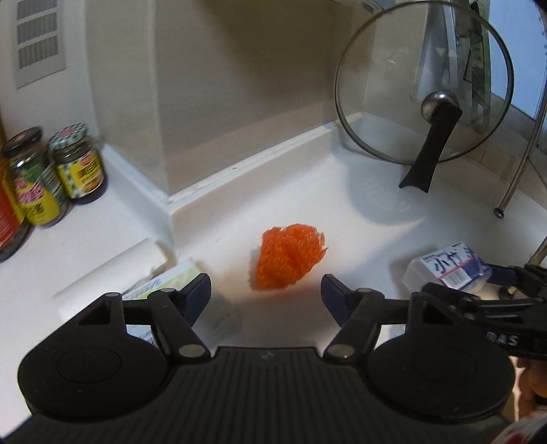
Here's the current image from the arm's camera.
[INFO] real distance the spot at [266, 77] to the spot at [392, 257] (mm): 238
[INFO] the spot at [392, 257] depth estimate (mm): 258
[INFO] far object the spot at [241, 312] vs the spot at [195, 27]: spot at [241, 312]
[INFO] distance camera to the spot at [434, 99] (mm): 275
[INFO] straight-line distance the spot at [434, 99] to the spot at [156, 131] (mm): 352
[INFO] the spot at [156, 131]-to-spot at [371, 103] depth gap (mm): 301
